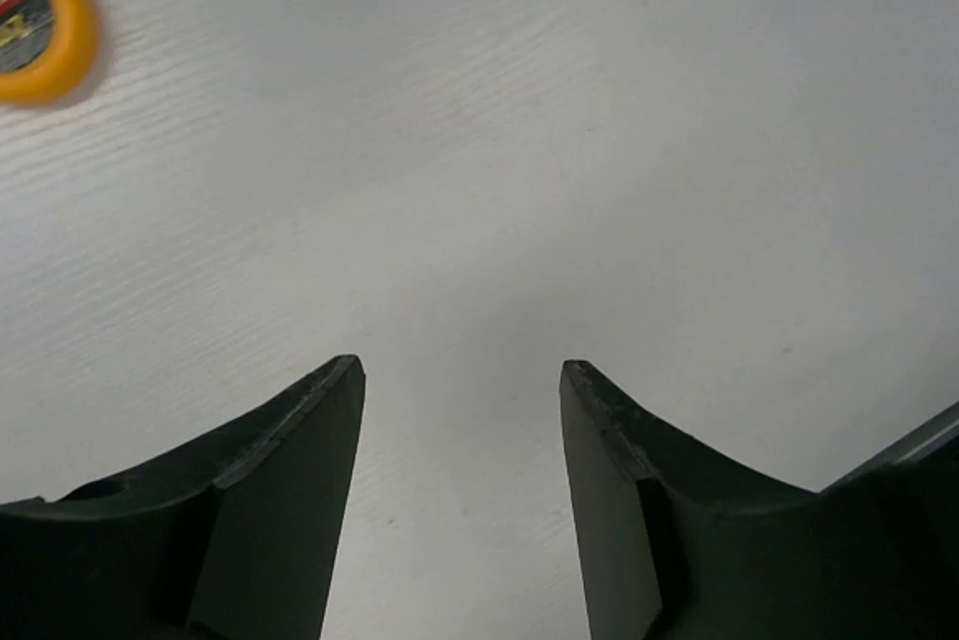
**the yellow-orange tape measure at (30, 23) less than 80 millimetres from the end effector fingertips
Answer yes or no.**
No.

